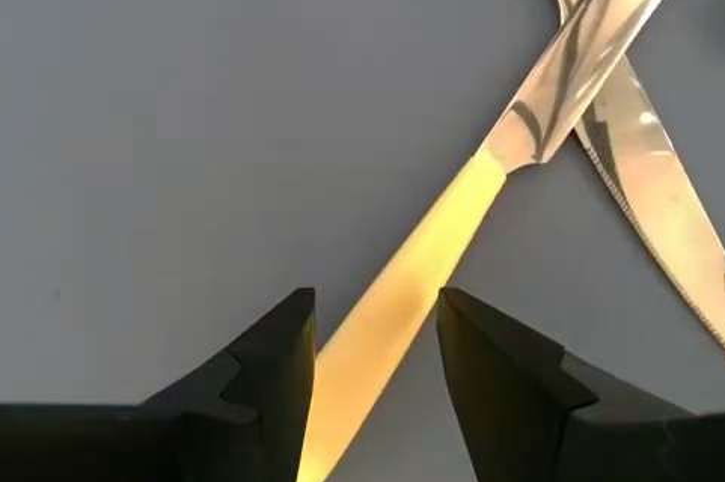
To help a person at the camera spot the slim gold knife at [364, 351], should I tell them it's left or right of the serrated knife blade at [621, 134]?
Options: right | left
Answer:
left
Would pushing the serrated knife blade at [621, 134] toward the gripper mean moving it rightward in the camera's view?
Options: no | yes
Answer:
no
